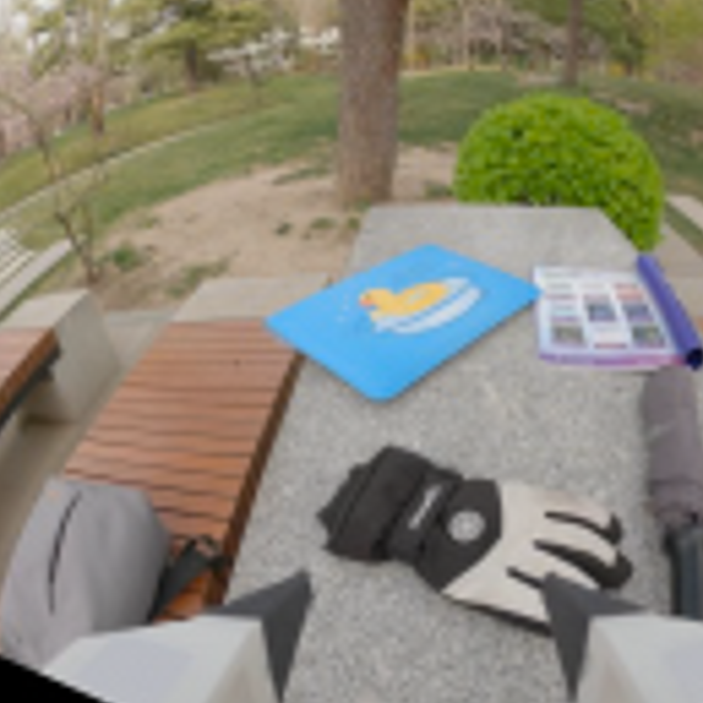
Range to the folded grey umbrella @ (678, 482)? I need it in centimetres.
Roughly 32.8 centimeters.

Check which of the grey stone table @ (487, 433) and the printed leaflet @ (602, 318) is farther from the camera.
The printed leaflet.

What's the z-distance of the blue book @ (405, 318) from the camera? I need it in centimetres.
Roughly 63.2 centimeters.

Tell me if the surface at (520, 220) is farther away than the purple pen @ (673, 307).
Yes.

